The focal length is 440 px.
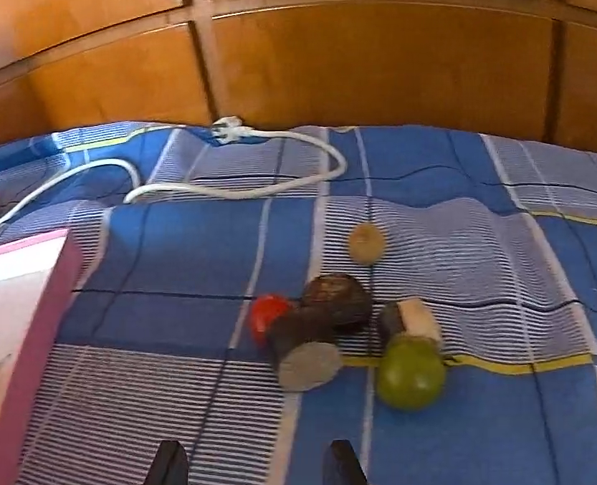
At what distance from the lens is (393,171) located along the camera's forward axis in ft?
1.272

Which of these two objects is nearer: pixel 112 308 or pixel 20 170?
pixel 112 308

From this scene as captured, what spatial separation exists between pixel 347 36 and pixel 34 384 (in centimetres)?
42.1

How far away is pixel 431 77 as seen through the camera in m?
0.442

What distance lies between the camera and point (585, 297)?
0.803ft

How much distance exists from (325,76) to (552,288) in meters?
0.318

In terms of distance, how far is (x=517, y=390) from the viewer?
198 millimetres

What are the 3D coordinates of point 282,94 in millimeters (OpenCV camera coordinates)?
(-14, -166, 474)

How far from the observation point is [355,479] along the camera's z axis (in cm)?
9.3

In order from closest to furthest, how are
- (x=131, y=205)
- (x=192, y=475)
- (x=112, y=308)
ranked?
(x=192, y=475), (x=112, y=308), (x=131, y=205)

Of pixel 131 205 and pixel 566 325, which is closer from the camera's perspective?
pixel 566 325

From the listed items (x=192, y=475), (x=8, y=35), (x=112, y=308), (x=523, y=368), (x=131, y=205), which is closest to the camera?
(x=192, y=475)

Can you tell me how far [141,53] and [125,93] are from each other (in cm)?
5.6

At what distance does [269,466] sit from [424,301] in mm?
134

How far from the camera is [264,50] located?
0.447 meters

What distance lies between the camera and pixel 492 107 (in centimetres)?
45.0

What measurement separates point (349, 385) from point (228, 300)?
0.325 feet

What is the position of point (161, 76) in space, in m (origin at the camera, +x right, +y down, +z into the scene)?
(-0.150, -0.198, 0.469)

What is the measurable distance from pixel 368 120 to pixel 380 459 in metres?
0.384

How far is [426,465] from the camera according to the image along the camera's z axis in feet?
0.558

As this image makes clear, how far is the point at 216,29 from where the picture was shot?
437 millimetres

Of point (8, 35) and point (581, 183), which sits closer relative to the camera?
point (581, 183)

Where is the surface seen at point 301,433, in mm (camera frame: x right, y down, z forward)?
(2, 88, 191)
